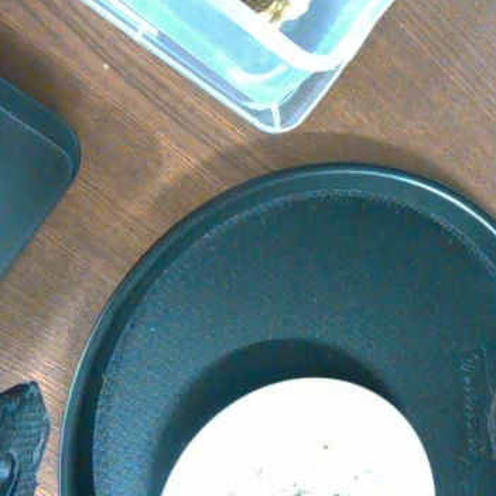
Operator: Checking: how far is the shallow black tray at pixel (338, 274) from my camera right now? I need it in cm. Tell me briefly.
Robot: That's 32.0 cm.
Operator: lateral offset of the shallow black tray at pixel (338, 274) from the gripper fingers? I need it in cm. Tell me briefly.
Robot: 4.6 cm right, roughly.
